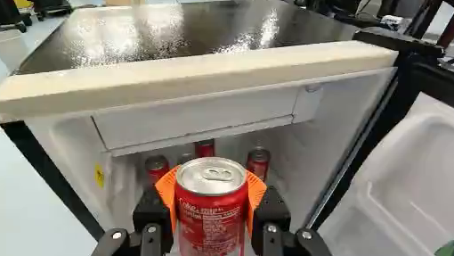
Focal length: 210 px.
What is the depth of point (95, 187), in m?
0.290
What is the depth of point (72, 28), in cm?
32.8
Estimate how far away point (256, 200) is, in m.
0.150
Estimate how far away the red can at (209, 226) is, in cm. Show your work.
Real size ≈ 4.8 cm
Edge pixels: (180, 226), (244, 226)
Size in pixels = 244 − 180 = 64 px
Depth = focal length × real size / size in pixels = 210 × 4.8 / 64 = 15.8 cm
